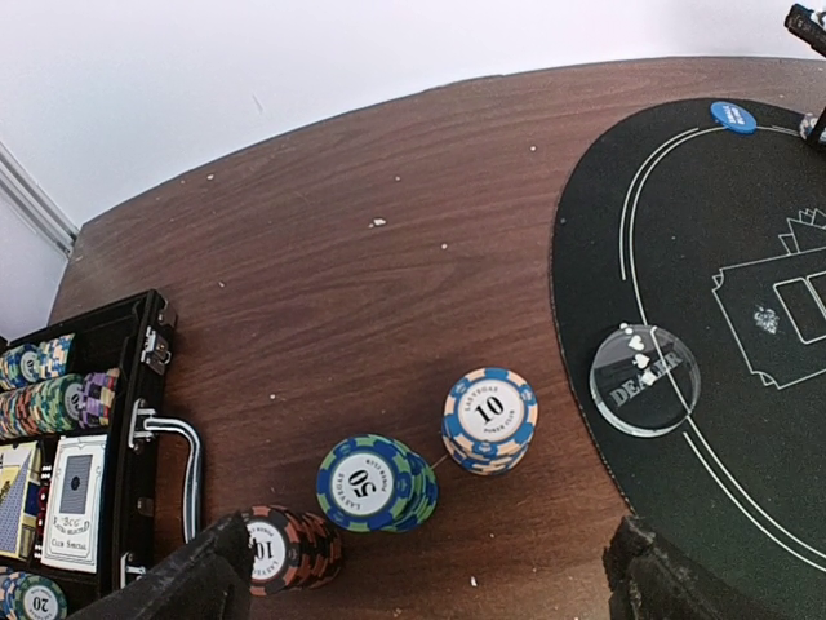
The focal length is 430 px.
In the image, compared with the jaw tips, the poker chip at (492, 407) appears higher.
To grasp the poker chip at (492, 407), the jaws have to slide right.
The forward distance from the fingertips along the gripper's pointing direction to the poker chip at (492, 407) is 8.9 centimetres.
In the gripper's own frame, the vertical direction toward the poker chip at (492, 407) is down.
